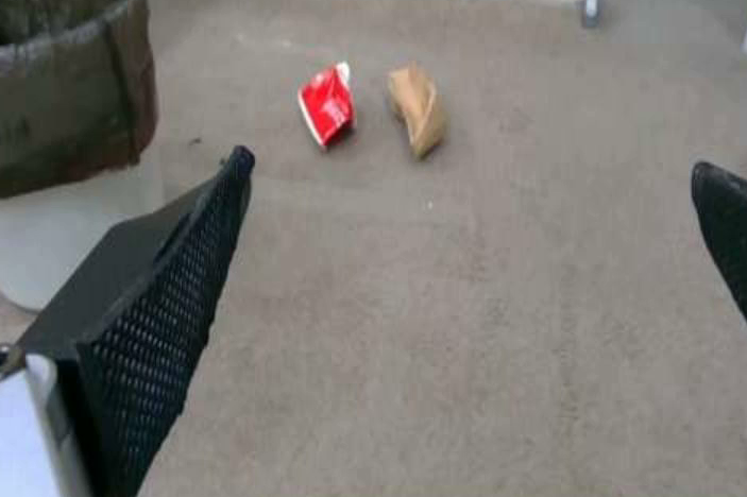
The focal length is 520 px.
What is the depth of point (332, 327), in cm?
63.0
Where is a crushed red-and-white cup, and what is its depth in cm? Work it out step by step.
Pixel: (325, 96)
Endpoints: (303, 118), (351, 97)
Size in the image = √((351 − 303)² + (118 − 97)²) = 52 px
True size ≈ 9.1 cm
Depth = focal length × true size ÷ size in the image = 520 × 9.1 ÷ 52 = 91.0 cm
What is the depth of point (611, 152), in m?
0.938
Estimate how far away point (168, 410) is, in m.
0.088
